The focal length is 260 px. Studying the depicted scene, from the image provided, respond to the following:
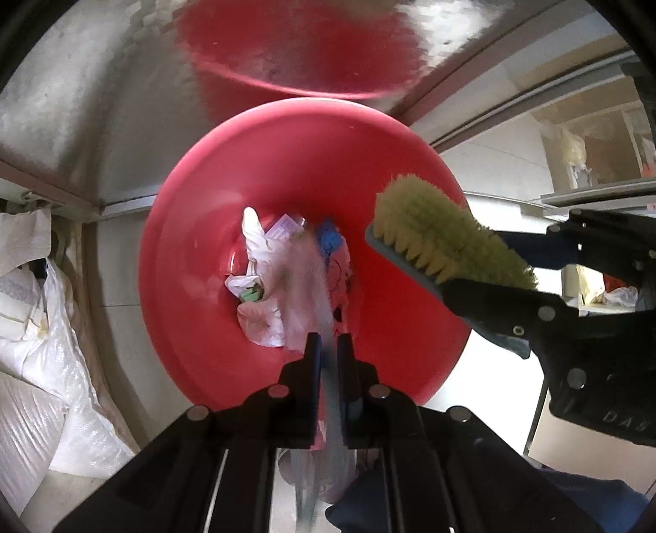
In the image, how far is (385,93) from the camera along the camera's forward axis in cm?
14.5

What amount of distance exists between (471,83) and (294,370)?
7.79 inches

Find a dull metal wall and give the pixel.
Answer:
[110,91]

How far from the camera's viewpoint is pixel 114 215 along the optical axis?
0.758 ft

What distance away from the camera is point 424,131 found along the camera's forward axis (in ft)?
0.676

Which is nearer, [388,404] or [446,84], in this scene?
[388,404]

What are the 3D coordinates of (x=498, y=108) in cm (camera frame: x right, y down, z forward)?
(13.7, -13.0, 14.5)

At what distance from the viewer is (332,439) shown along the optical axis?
96mm

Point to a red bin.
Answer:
[280, 156]

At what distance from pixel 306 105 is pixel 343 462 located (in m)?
0.189

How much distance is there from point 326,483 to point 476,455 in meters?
0.079

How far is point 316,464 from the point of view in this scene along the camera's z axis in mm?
93

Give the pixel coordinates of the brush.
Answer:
(443, 236)

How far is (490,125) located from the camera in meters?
0.176

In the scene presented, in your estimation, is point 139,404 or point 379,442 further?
point 139,404

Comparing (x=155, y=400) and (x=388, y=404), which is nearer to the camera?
(x=388, y=404)

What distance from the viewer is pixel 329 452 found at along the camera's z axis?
0.094 meters

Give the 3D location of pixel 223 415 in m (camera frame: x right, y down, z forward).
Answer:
(-0.032, 0.046, 0.065)

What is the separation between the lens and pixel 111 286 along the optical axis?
0.789 ft

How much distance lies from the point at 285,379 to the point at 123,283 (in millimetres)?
290
